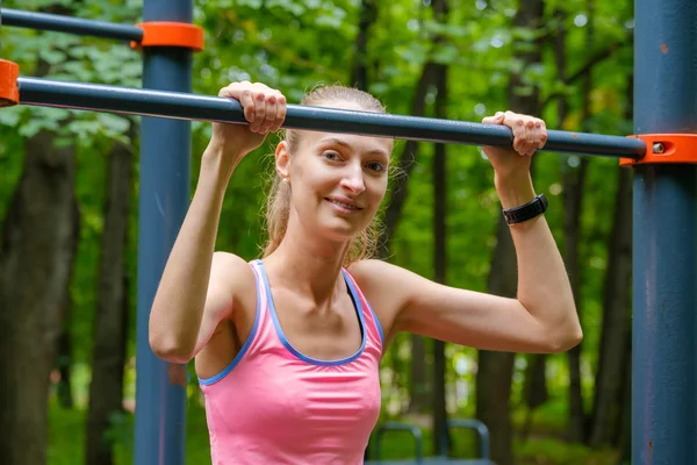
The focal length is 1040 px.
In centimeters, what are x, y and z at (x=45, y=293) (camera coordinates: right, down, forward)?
(-240, 48, 822)

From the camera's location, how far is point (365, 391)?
204 cm

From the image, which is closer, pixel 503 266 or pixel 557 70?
pixel 503 266

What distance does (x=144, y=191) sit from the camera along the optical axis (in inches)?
119

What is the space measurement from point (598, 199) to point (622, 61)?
654 centimetres

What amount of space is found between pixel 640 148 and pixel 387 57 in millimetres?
6069

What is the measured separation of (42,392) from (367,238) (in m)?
6.16

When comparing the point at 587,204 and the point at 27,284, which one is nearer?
the point at 27,284

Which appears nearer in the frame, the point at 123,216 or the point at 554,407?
the point at 123,216

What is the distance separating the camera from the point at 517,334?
2344mm

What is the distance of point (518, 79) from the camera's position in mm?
9344

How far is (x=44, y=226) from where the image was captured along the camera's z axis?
8141mm

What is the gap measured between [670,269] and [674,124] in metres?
0.32

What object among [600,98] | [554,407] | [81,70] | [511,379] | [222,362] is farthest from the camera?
[554,407]

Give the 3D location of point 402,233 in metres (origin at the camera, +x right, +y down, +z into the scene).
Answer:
(0.78, 0.01, 15.03)

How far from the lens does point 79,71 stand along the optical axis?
215 inches

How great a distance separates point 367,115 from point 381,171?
22 cm

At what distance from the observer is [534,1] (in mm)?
9148

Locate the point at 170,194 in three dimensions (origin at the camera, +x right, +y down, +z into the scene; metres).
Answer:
(-0.51, -0.11, 2.98)

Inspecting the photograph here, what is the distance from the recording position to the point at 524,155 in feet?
7.25

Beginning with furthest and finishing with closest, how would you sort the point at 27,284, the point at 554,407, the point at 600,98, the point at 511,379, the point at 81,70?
the point at 554,407, the point at 600,98, the point at 511,379, the point at 27,284, the point at 81,70

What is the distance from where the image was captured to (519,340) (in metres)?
2.35

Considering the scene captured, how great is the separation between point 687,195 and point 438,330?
629 millimetres
